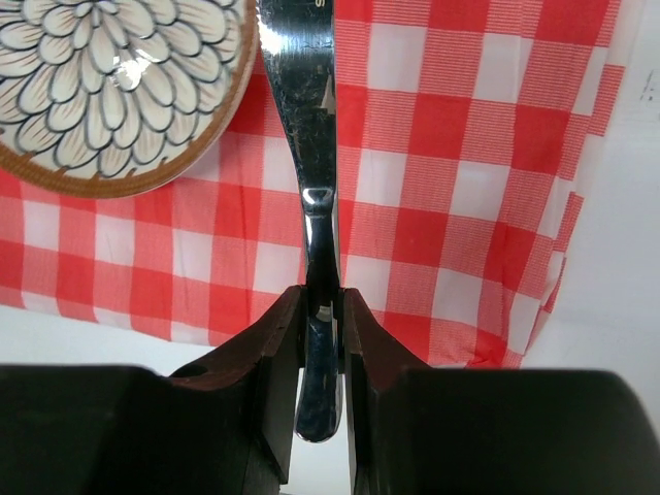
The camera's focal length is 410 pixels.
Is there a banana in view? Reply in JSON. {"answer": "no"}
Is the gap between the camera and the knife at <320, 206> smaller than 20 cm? yep
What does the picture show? A black gripper holds a shiny metal knife over a red and white checkered cloth, with a patterned dish at the upper left.
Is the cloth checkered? Yes, it is.
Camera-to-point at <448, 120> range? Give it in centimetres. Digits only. 21.8
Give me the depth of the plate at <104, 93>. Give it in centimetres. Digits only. 23.3
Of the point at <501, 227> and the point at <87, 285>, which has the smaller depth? point at <501, 227>
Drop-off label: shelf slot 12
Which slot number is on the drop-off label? Slot 12
